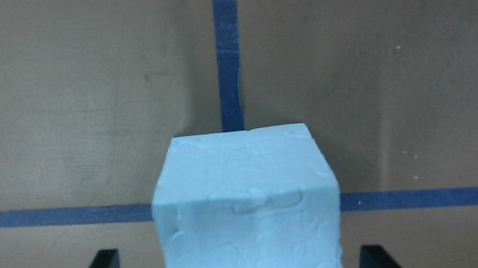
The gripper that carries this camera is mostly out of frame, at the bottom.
delta to the block (gripper frame)	0.1 cm right; 3.3 cm up; 3.2 cm back.
